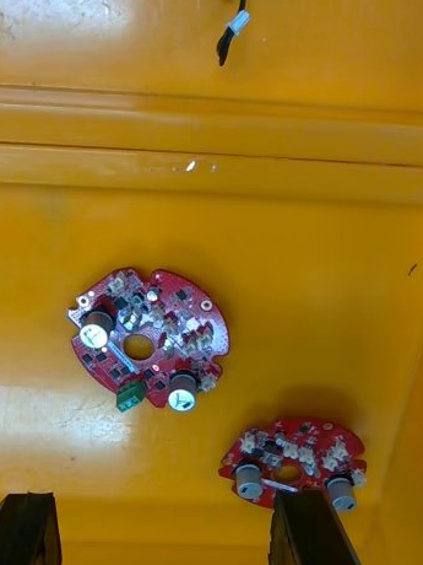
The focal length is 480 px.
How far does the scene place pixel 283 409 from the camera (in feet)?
1.031

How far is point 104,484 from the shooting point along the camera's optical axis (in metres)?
0.326

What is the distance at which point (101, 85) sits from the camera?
23.4 cm

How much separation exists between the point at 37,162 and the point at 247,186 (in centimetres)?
8.3

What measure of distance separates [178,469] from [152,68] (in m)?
0.249

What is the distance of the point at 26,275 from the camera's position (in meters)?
0.265

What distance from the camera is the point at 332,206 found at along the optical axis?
26.7cm

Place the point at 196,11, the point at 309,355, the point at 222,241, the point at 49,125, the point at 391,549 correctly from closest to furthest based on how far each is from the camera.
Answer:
the point at 49,125 → the point at 196,11 → the point at 222,241 → the point at 309,355 → the point at 391,549

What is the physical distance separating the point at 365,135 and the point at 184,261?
4.62 inches

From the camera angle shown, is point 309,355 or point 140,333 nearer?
point 140,333

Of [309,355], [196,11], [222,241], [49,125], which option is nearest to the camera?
[49,125]

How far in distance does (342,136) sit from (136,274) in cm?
12.5

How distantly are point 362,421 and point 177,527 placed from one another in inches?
5.95

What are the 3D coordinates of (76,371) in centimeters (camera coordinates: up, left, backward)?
(-5.5, 8.3, -29.1)

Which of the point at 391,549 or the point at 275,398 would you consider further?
the point at 391,549

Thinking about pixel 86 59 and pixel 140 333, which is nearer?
pixel 86 59

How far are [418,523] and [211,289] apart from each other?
193 millimetres

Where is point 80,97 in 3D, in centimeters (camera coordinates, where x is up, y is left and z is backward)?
(8.9, 6.3, -22.7)

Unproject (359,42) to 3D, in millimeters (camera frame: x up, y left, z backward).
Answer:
(117, -72, -239)

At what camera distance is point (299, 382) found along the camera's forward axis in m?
0.307

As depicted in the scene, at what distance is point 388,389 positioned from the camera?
316 mm

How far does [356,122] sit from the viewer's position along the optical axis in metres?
0.191

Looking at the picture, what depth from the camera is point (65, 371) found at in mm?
290
